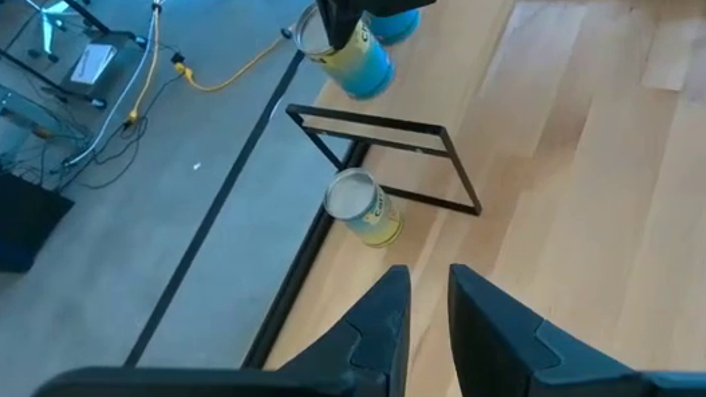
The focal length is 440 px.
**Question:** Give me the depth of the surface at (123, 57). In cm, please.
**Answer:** Around 297 cm.

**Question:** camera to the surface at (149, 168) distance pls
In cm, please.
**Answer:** Estimated at 237 cm.

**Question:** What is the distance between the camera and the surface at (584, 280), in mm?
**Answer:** Looks like 450 mm.

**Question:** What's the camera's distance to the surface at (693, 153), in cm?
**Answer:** That's 46 cm.

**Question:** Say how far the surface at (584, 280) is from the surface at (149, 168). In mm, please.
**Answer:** It comes to 2339 mm.

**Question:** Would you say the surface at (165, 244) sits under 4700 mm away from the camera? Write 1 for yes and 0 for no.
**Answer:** 1

